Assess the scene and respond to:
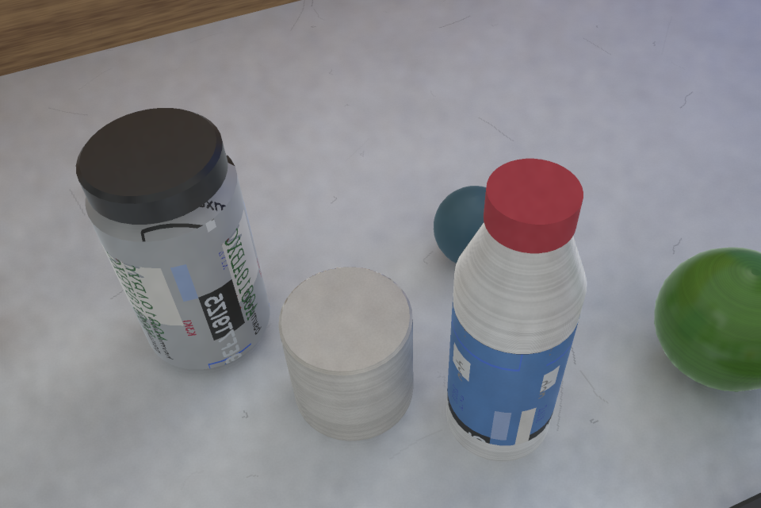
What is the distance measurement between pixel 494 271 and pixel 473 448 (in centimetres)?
10.9

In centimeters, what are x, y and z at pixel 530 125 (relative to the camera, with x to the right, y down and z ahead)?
(9.7, -8.3, 46.7)

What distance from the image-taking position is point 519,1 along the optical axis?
570mm

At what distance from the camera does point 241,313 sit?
33.2 centimetres

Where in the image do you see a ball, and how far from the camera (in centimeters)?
[713,318], 29.7 centimeters

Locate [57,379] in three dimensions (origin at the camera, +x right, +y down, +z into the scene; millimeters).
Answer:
(-157, 61, 352)

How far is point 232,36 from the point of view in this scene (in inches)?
21.69

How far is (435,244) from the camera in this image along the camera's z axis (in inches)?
15.79

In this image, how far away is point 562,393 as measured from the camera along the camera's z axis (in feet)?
1.103

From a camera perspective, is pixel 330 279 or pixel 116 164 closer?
pixel 116 164

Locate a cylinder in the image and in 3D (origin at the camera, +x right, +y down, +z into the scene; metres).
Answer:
[349, 352], at (-0.012, 0.039, 0.288)

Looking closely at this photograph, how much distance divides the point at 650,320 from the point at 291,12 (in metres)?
0.369

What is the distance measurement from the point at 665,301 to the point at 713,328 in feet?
0.085

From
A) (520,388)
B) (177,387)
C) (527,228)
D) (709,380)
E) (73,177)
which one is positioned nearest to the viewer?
(527,228)

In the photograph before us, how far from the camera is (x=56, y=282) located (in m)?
0.393

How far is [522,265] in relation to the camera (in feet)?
0.759

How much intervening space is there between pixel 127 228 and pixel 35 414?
0.402 ft

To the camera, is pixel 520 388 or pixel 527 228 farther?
pixel 520 388

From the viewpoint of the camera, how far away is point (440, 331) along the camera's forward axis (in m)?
0.362
